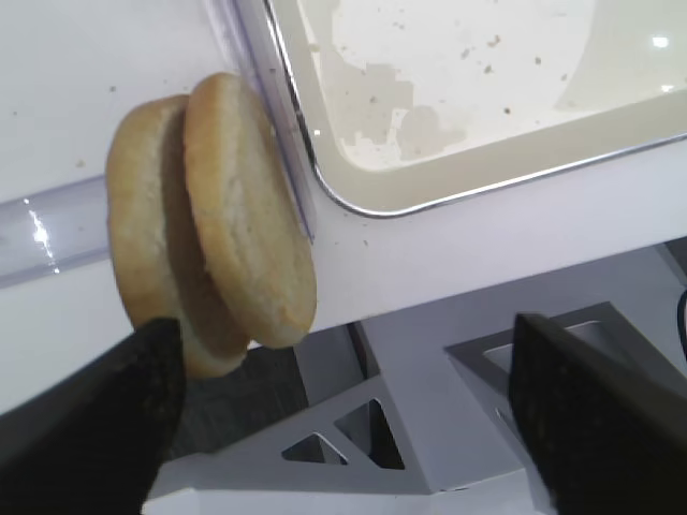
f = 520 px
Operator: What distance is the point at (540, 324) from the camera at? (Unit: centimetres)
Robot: 10.9
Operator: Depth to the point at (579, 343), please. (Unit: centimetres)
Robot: 10.2
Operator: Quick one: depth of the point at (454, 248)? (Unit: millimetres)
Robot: 242
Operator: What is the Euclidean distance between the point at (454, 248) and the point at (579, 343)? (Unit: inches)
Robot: 5.5
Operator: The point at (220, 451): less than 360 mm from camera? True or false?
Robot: true
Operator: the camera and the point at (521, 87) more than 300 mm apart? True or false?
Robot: false
